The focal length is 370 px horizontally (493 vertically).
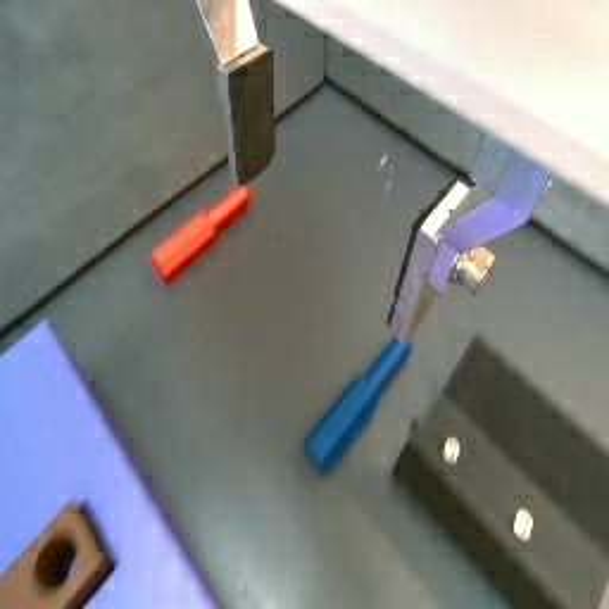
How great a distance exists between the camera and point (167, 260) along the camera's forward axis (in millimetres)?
314

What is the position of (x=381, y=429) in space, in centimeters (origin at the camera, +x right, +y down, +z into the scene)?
(6.0, 6.5, 26.5)

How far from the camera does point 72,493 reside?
19.4cm

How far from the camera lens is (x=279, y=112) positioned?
0.421 m

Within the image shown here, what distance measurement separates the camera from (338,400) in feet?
0.850

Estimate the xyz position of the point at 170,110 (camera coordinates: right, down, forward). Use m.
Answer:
(-0.121, -0.141, 0.354)

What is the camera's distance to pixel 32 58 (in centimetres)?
29.5

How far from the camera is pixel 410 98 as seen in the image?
1.326 feet

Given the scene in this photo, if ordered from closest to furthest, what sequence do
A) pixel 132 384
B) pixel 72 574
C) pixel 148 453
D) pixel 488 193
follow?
pixel 488 193
pixel 72 574
pixel 148 453
pixel 132 384

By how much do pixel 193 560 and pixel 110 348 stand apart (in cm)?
14.3

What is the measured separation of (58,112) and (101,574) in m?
0.275

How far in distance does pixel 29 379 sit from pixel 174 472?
3.87 inches

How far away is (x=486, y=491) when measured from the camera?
0.783ft

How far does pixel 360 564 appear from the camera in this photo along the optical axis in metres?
0.227

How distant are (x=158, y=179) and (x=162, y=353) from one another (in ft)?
0.443

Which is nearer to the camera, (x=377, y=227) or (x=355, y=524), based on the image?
(x=355, y=524)

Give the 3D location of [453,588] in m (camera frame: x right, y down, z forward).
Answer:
(0.093, 0.127, 0.221)

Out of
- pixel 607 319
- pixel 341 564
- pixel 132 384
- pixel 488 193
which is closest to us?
pixel 488 193

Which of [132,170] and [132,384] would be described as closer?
[132,384]

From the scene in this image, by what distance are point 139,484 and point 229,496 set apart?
0.219ft

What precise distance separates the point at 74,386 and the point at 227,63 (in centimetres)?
17.5

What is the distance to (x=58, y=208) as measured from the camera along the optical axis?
0.311m

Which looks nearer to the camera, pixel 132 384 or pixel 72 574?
pixel 72 574
